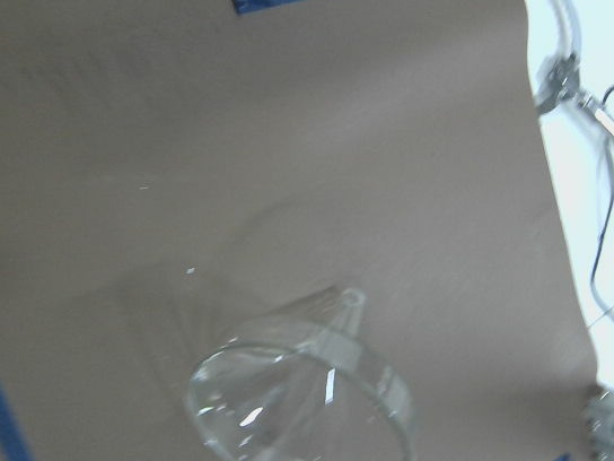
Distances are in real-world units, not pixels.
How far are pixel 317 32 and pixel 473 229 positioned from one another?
0.177 metres

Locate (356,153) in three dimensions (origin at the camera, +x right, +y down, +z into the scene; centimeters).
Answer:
(3.1, -4.9, 33.0)

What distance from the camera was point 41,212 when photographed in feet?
0.795

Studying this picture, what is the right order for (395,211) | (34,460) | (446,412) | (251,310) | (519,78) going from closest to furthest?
(34,460) < (251,310) < (395,211) < (446,412) < (519,78)

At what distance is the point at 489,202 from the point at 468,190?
0.022 metres

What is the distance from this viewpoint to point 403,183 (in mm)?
349

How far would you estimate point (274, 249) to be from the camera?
0.991 feet

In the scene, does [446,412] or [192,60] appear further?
[446,412]

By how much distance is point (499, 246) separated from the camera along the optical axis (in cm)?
39.4

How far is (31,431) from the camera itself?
0.240 m

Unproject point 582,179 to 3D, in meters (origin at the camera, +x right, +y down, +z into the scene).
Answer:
(0.325, -0.061, 0.617)

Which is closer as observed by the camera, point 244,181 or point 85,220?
point 85,220

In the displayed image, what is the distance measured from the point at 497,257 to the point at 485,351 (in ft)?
0.232

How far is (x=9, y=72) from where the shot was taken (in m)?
0.236

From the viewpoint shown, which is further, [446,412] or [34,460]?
[446,412]

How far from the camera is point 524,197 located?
40.6 cm

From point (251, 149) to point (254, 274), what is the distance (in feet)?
0.229

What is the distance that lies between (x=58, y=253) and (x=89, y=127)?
0.204ft

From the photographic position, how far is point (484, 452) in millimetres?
388

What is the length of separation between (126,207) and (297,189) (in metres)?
0.098

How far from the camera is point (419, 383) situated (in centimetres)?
35.7

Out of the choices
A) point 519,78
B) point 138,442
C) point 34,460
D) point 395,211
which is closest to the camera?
point 34,460

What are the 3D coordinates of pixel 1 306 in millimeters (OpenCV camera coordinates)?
(-136, 34, 234)
